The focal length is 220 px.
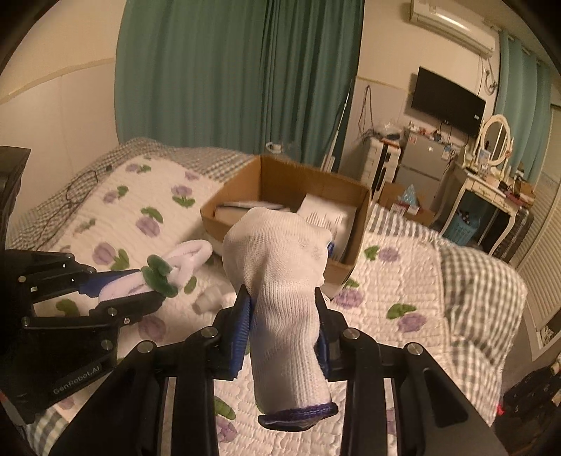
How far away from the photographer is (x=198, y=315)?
29.0 cm

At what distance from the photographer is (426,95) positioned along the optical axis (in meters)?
1.264

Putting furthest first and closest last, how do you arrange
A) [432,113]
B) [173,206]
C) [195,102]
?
[432,113], [195,102], [173,206]

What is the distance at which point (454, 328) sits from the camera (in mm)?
219

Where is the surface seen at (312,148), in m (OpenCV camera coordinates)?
(0.330, -0.910, 2.112)

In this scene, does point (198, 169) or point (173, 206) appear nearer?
point (173, 206)

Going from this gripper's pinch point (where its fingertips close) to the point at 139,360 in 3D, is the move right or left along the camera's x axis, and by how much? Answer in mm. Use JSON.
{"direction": "left", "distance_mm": 52}

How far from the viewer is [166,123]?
1.081 m

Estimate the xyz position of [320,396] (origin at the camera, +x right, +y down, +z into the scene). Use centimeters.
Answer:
(1.4, 5.8, 6.1)

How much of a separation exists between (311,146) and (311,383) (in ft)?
7.481

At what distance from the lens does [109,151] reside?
733mm

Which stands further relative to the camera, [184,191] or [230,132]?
[230,132]

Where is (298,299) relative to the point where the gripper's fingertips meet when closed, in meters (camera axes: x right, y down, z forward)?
(0.006, -0.009, -0.039)

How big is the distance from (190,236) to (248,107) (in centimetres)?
188.2

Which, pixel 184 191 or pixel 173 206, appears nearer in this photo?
pixel 173 206

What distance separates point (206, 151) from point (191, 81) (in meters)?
0.924

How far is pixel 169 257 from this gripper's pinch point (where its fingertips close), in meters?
0.089

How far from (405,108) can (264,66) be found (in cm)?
142.2

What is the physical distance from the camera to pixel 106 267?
0.244m

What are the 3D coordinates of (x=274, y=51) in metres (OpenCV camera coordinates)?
(-0.069, -1.832, 1.571)

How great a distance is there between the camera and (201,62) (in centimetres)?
104.6

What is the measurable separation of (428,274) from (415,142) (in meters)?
1.498

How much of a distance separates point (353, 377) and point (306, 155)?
2302 mm

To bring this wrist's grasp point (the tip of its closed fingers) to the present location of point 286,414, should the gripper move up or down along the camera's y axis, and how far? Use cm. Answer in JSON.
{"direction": "down", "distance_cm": 2.7}

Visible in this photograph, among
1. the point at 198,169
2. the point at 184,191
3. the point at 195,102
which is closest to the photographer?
the point at 184,191

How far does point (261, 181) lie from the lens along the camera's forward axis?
0.434 metres

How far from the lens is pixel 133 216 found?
1.091 ft
